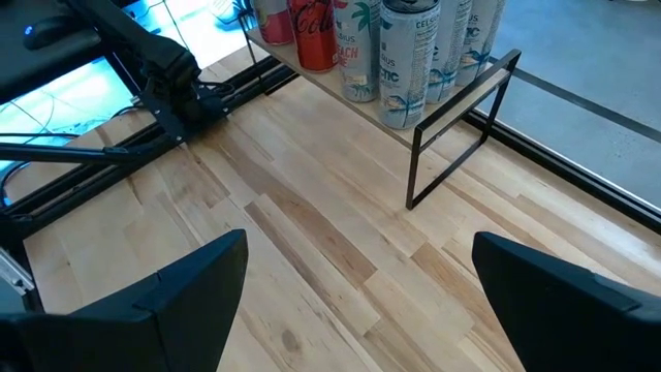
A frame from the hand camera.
Question: Quick one: is the canned beverage @ (439,88) right or left of the gripper in the frame?
A) left B) right
Answer: B) right

Question: To end up at the canned beverage @ (439,88), should the red can @ (315,17) be nudged left or right?
A) left B) right
Answer: B) right

Question: would the gripper's fingertips end up beyond the red can @ (315,17) after going 200 mm forward?
A) Yes B) No
Answer: B) No

Question: To get the canned beverage @ (439,88) onto the red can @ (315,17), is the required image direction down or up?
A) down B) up
Answer: B) up

Question: Does moving the gripper forward 200 mm result in the fingertips stopping short of the canned beverage @ (439,88)?
A) Yes B) No
Answer: A) Yes

